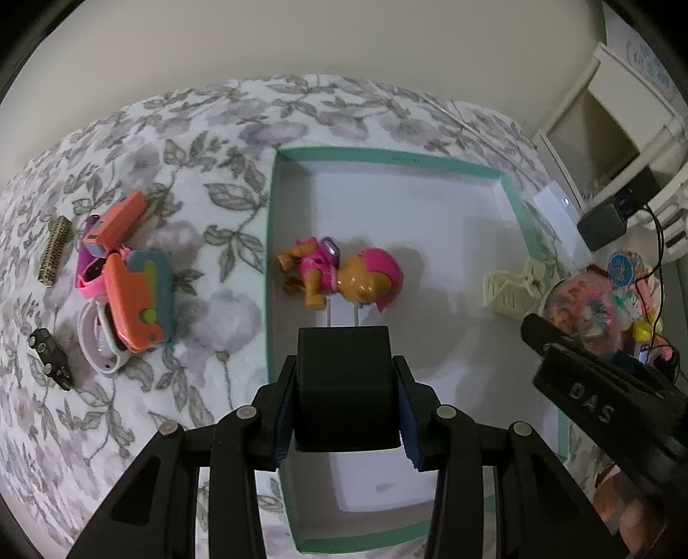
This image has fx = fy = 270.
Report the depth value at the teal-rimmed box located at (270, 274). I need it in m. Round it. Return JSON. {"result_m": 0.16}
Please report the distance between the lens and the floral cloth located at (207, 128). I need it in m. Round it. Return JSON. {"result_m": 0.22}
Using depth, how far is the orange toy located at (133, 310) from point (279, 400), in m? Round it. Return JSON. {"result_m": 0.13}
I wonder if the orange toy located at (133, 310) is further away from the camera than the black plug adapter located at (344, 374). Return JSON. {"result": true}
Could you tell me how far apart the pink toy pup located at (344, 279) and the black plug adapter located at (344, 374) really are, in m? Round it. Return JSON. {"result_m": 0.07}
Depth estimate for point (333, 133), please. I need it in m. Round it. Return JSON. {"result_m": 0.24}
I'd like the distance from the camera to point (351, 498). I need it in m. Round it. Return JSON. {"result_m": 0.14}
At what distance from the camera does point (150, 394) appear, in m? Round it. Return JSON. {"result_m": 0.14}
